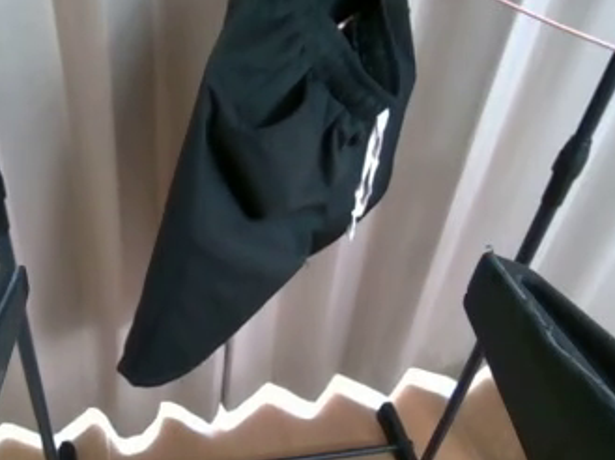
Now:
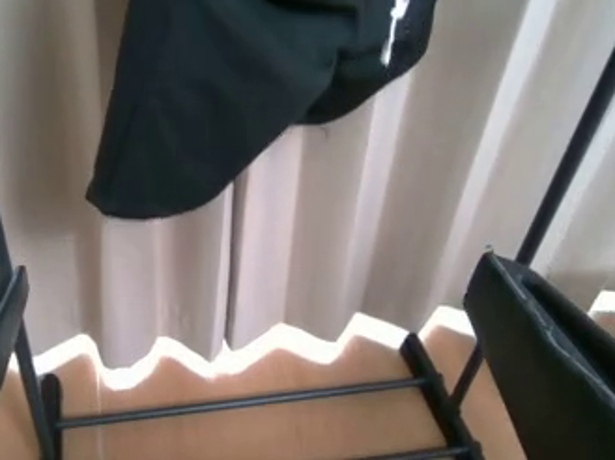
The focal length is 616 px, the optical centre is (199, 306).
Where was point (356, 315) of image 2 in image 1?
[335, 376]
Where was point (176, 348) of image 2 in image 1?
[179, 413]
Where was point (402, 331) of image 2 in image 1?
[377, 394]
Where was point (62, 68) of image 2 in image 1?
[81, 209]
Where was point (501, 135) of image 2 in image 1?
[460, 245]
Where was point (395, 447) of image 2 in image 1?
out of view
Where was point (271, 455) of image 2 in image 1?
out of view
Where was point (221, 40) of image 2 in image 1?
[215, 271]
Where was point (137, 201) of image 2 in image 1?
[150, 376]
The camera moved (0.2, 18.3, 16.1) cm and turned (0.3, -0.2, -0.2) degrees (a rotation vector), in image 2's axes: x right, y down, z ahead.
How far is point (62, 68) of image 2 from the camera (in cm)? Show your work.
Same point in image 1: (81, 209)
Lens distortion: small
Without the rotation = (81, 209) rotated by (-0.3, 0.2, 0.2) degrees = (84, 212)
Shift in y = 212 - 68 = 144 px
Pixels from centre = 212 - 306 = -94 px
Depth = (focal length * move down - pixels from centre * move ahead) / shift = (616 * 18.3 - (-94) * 16.1) / 144 = (11272.8 - (-1513.4)) / 144 = 12786.2 / 144 = 88.8 cm
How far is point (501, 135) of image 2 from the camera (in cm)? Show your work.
Same point in image 1: (460, 245)
Lens distortion: small
Without the rotation = (460, 245) rotated by (-0.3, 0.2, 0.2) degrees = (463, 249)
Shift in y = 249 - 135 = 114 px
Pixels from centre = 249 - 306 = -57 px
Depth = (focal length * move down - pixels from centre * move ahead) / shift = (616 * 18.3 - (-57) * 16.1) / 114 = (11272.8 - (-917.7)) / 114 = 12190.5 / 114 = 106.9 cm
